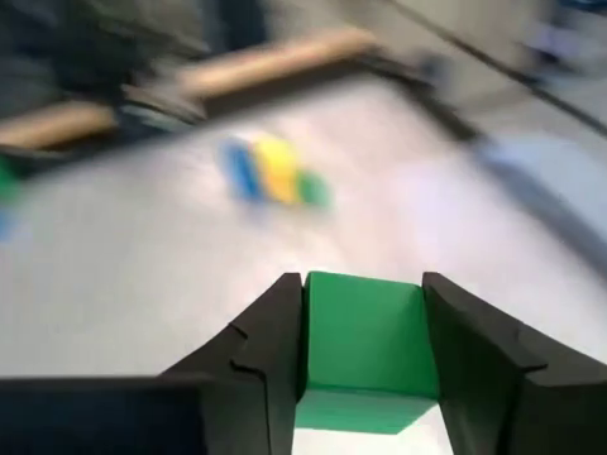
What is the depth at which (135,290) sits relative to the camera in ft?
1.276

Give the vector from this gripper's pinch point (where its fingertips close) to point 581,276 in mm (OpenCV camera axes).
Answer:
(206, 20, 208)

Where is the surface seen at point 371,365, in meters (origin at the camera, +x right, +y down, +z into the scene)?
(0.014, 0.029, 0.086)

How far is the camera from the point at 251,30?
81.27 inches

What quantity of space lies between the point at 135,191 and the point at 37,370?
0.224 metres

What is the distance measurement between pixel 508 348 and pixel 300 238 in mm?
338

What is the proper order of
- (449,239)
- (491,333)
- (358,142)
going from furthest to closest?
1. (358,142)
2. (449,239)
3. (491,333)

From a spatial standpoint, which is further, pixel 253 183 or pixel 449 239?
pixel 253 183

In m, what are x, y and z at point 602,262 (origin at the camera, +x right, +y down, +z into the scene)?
(0.233, 0.027, 0.310)

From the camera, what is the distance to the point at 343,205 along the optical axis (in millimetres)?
420

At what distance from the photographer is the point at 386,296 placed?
9.7 centimetres

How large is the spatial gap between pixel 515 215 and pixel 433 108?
0.199m

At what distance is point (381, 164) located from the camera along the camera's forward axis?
1.491 feet

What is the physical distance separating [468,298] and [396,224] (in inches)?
12.17

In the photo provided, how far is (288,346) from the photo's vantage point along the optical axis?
81mm

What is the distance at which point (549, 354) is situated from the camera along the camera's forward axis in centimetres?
6.2

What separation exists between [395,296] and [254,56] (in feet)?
2.283

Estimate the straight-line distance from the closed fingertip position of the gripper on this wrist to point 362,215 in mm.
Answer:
303

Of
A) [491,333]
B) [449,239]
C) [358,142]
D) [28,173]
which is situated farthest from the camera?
[28,173]

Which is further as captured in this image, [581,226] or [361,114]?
[361,114]

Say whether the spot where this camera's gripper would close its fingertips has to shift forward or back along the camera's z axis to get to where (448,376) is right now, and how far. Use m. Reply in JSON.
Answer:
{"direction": "back", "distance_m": 0.027}

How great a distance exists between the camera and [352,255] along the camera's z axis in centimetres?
37.3

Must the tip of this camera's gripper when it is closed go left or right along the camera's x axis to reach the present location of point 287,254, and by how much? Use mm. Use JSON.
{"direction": "left", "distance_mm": 29}

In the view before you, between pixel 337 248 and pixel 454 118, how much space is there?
0.778ft

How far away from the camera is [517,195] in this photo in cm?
37.7

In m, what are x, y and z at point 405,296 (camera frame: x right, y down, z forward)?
(0.024, 0.017, 0.098)

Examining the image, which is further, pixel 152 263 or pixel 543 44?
pixel 543 44
